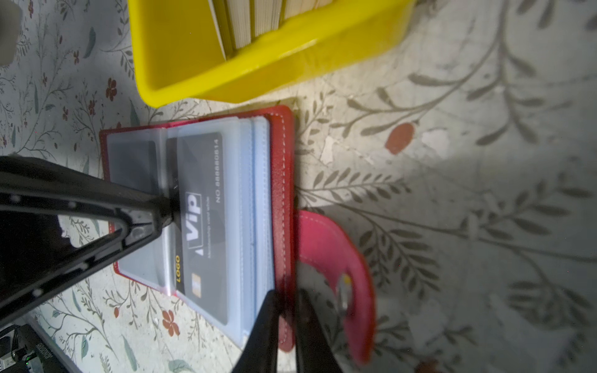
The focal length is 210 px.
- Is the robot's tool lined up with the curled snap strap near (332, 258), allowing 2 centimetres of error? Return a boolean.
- False
